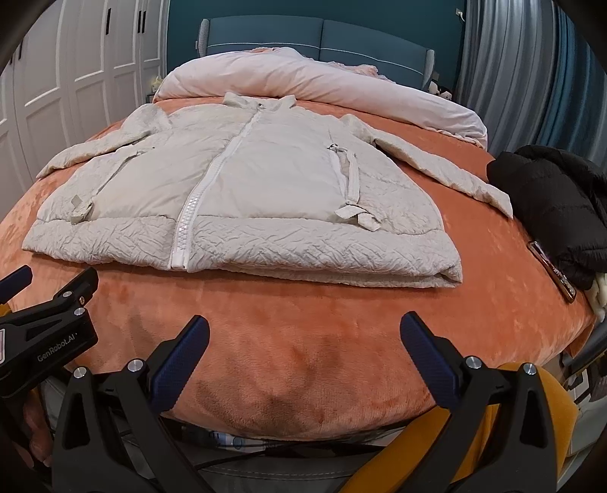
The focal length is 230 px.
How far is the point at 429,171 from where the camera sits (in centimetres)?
41.9

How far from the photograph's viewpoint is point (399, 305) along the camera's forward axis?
20.3 cm

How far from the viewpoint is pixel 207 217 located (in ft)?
0.62

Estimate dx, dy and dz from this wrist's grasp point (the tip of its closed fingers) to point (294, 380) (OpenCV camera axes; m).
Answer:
(-0.008, 0.059, 0.022)

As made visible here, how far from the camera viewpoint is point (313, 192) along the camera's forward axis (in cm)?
21.8

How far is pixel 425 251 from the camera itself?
191 mm

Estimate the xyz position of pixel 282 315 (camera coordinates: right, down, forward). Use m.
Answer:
(-0.018, 0.055, 0.185)

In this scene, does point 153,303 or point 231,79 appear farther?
point 231,79

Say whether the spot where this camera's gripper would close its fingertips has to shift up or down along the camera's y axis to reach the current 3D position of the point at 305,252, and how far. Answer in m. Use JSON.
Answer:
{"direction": "up", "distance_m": 0.034}

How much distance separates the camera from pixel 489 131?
47.25 inches

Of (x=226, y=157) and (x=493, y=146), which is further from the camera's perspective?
(x=493, y=146)

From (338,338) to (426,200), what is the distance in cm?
19.0

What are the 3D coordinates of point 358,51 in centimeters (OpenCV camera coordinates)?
(41.3, -151.0, 128.3)

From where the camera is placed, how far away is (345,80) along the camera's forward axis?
78.0cm

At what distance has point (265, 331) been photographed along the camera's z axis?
174 millimetres

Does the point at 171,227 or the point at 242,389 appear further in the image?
the point at 171,227

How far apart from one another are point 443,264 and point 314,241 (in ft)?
0.39

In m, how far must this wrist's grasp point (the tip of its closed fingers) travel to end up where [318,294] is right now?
0.07

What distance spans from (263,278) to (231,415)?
0.399 feet

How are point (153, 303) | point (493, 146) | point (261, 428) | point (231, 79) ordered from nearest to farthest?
point (261, 428) → point (153, 303) → point (231, 79) → point (493, 146)

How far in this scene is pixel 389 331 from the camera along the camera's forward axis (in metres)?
0.18

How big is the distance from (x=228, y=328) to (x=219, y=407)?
0.06 m

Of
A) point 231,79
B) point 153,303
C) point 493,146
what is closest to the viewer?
point 153,303

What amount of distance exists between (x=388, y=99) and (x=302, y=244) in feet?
3.14

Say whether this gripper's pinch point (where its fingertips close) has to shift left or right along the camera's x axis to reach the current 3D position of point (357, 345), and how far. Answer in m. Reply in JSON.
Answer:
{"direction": "right", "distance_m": 0.042}

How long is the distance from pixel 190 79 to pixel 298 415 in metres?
1.24

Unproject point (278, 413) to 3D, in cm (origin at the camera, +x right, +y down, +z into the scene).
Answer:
(-1.9, 11.7, 13.6)
